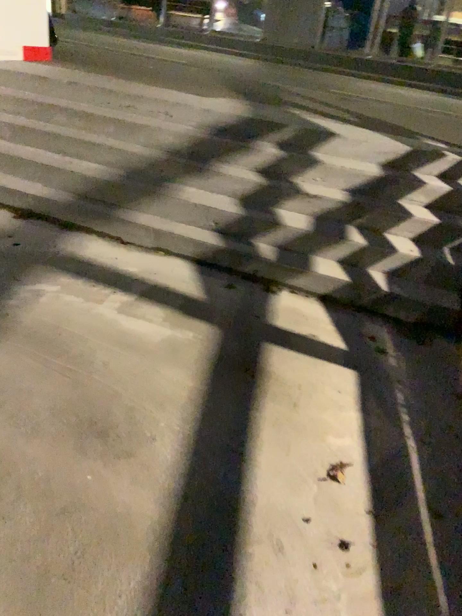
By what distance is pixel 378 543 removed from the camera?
5.53 feet

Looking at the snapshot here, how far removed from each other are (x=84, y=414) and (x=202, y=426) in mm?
478

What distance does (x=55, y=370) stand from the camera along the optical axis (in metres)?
2.26

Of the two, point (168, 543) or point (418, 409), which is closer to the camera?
point (168, 543)

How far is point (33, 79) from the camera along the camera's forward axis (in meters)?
4.80

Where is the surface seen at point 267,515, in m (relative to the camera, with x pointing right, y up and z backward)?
(0.13, -0.73, -1.74)

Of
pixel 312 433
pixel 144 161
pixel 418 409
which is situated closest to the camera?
pixel 312 433

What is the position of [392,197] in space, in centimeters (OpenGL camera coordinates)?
(116, 74, -363)

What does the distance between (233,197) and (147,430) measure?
2.20m

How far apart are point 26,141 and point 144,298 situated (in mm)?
2184

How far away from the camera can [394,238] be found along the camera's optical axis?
11.3ft

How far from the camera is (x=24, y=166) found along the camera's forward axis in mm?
4121

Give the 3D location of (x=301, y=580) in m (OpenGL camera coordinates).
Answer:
(0.21, -0.84, -1.54)

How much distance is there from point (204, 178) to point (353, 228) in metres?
1.20

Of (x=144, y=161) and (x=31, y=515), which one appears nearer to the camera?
(x=31, y=515)

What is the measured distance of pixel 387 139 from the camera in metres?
4.04

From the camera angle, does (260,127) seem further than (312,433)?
Yes

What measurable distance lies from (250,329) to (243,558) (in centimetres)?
142

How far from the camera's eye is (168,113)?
4.46 m

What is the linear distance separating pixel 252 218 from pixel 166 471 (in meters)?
2.20

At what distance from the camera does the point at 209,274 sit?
3.40 meters

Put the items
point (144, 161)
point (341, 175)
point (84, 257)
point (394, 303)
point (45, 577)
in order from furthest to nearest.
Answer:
1. point (144, 161)
2. point (341, 175)
3. point (84, 257)
4. point (394, 303)
5. point (45, 577)

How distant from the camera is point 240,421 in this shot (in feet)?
7.10
